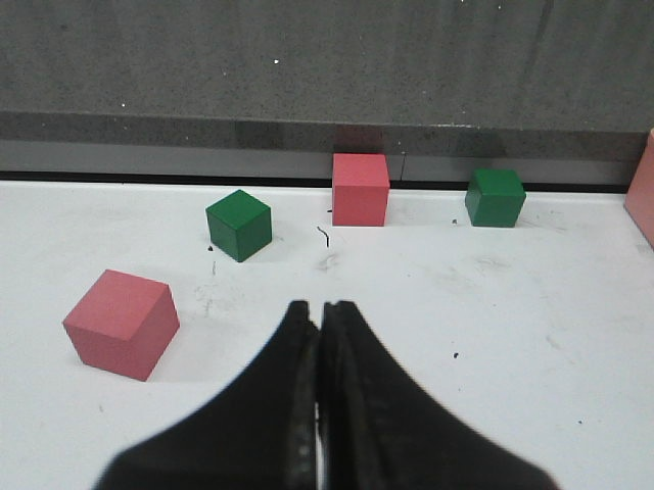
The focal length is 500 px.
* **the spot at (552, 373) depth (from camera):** 44 cm
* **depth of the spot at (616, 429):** 40 cm
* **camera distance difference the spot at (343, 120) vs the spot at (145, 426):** 17 cm
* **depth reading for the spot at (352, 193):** 54 cm
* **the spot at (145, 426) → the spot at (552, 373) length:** 34 cm
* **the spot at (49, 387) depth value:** 41 cm
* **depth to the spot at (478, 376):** 44 cm
